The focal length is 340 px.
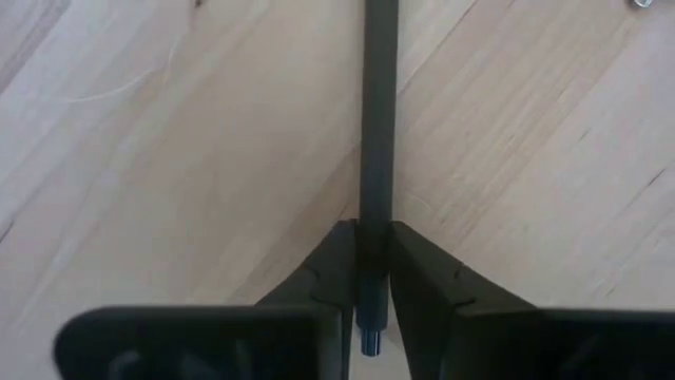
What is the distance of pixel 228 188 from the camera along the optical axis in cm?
10.0

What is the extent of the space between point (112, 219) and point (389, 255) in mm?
83

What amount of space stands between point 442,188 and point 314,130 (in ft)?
0.135

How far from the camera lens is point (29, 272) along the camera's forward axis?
0.103 m

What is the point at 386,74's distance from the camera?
9.6cm

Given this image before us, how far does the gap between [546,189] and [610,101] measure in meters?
0.031

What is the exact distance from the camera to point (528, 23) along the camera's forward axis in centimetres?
9.7

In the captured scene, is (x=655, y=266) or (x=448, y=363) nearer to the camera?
(x=448, y=363)

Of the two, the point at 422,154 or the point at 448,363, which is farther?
the point at 422,154

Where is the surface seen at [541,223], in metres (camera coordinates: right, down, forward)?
(0.062, 0.010, 0.103)

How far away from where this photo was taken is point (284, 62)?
3.79 inches

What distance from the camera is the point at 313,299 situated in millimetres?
61

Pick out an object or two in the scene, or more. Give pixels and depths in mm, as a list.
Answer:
- black pen [379,117]: 97 mm

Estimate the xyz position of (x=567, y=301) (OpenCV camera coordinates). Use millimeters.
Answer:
(72, 35, 106)

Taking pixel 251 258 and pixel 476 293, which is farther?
pixel 251 258

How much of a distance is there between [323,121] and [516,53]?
0.193ft

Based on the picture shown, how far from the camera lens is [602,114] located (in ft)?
0.330

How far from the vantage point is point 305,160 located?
0.100 m
